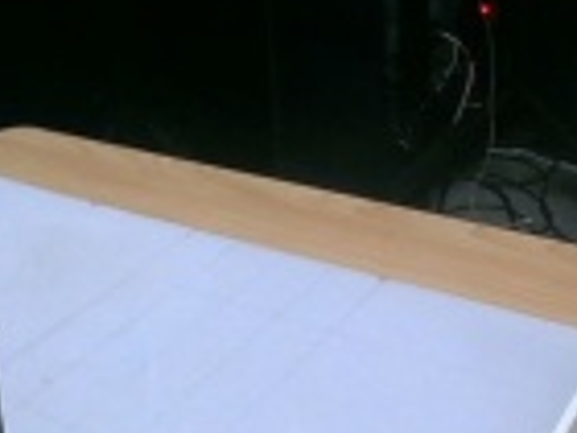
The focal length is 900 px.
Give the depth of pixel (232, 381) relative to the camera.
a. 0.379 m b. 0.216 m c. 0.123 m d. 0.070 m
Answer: a
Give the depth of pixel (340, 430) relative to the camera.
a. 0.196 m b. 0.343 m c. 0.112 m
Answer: b
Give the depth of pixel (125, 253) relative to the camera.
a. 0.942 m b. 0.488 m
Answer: b
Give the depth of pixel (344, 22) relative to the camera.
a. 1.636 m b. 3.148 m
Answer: a
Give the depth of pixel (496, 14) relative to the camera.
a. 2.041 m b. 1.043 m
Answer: a
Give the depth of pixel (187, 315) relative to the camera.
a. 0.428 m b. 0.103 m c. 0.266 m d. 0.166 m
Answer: a
